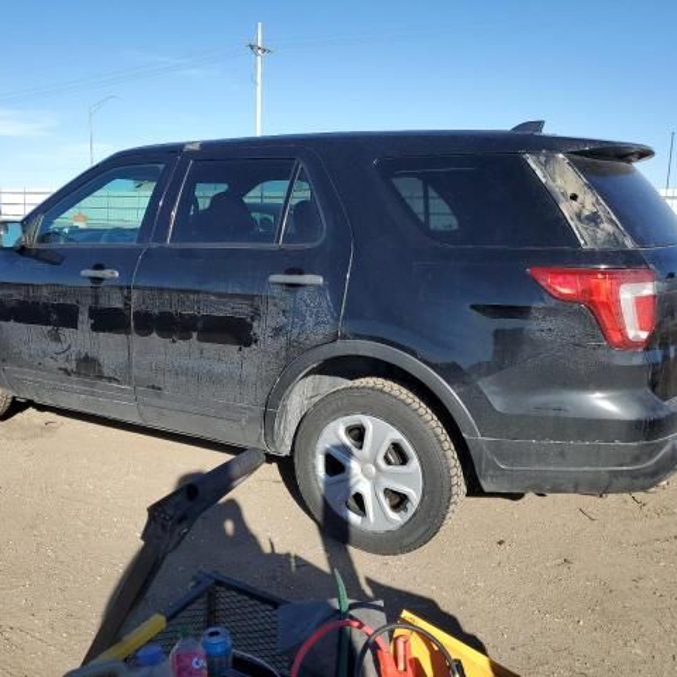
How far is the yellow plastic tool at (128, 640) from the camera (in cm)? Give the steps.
Edge pixels: (94, 662), (159, 613)
Physical span parallel to the image plane ≈ 20.0 cm
Apparent span = √((159 - 94)² + (662 - 613)²) = 81 px
Focal length ≈ 690 px
Depth = focal length × physical span / apparent span = 690 × 20.0 / 81 = 170.4 cm
